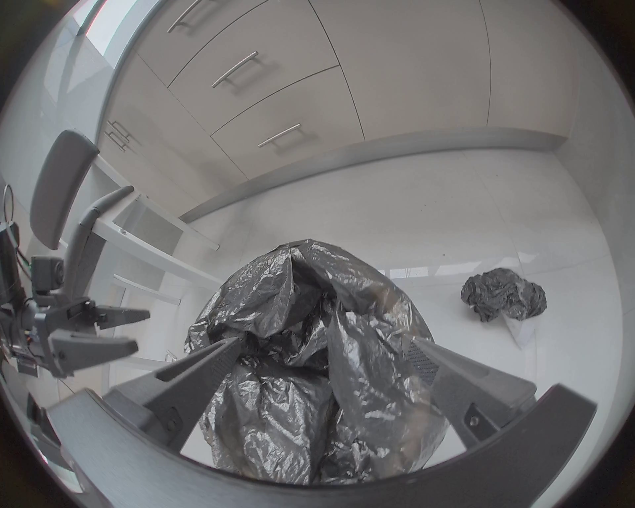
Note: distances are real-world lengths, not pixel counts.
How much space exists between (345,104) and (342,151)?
173 mm

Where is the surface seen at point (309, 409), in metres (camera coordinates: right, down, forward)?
(-0.007, 0.131, 0.114)

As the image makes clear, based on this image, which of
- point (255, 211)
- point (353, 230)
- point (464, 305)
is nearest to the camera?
point (464, 305)

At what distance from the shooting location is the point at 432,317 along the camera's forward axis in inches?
11.26

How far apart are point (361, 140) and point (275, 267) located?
48.1cm

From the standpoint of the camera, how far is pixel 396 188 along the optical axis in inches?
17.99

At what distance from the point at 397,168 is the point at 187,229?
0.794 meters

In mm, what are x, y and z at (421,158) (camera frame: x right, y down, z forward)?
(344, -319, 471)

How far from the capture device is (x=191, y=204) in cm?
78.3

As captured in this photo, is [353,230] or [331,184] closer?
[353,230]

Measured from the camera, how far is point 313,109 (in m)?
0.375

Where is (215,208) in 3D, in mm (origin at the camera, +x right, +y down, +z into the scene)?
(-600, -273, 894)

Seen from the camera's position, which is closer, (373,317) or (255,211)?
(373,317)

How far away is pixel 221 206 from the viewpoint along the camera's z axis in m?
0.878

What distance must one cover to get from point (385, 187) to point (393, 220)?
12.8 cm

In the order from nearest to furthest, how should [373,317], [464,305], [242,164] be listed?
1. [373,317]
2. [464,305]
3. [242,164]

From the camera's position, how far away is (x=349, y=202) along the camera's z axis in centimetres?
50.5

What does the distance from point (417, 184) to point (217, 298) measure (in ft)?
1.780

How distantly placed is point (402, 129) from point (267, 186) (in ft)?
1.879

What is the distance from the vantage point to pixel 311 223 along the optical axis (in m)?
0.527

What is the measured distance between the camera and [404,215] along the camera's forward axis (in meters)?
0.408

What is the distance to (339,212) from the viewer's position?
1.650 ft

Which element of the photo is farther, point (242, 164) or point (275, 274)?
point (242, 164)
